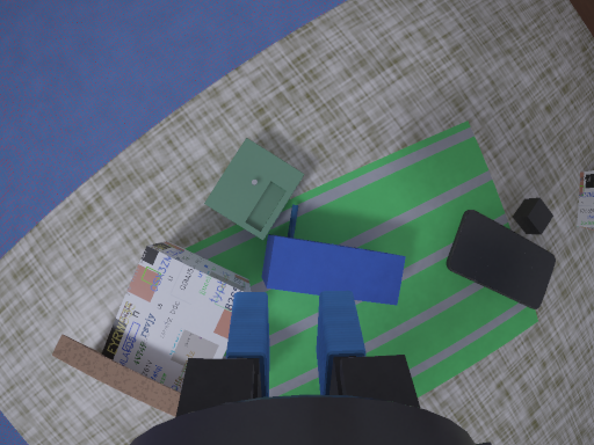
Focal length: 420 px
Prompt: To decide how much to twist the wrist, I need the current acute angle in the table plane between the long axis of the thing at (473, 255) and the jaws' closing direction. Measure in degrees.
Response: 23

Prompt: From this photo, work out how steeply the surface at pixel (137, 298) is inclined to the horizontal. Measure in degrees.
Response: 0

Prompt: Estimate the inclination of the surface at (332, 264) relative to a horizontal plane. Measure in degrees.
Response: 0

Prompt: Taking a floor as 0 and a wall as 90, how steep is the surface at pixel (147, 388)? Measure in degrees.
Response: 23

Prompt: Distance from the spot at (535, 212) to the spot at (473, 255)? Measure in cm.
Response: 9

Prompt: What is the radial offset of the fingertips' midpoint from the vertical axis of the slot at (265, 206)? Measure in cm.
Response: 5

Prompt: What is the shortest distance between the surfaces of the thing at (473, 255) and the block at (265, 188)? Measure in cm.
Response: 19

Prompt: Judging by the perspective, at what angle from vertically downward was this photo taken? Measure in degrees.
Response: 8

